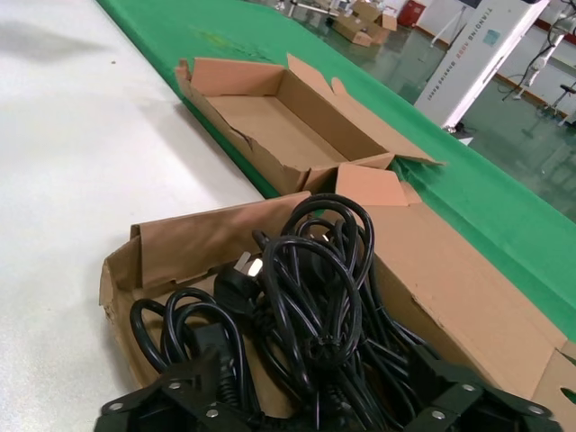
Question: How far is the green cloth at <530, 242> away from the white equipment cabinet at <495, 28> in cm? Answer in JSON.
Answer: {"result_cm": 206.0}

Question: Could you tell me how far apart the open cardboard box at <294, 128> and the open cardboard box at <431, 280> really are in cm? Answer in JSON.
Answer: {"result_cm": 30.3}

